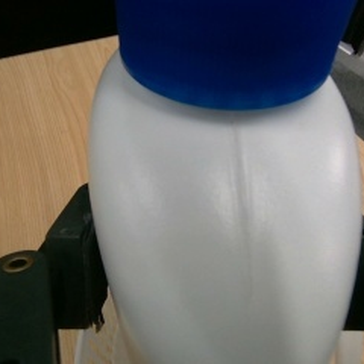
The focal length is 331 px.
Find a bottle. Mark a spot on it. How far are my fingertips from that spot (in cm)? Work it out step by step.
Where the fingertips would meet: at (196, 200), depth: about 11.2 cm
Bottle: at (229, 211), depth: about 5.8 cm
Forward = object depth - fingertip depth = 5.8 - 11.2 = -5.4 cm
Right of the fingertips: about 0.1 cm
Down from the fingertips: about -0.1 cm
Straight-line distance = sqrt(forward^2 + right^2 + down^2) = sqrt((-5.4)^2 + 0.1^2 + (-0.1)^2) = 5.4 cm
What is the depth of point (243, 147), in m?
0.060
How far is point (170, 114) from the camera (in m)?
0.063
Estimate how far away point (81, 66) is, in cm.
43.8
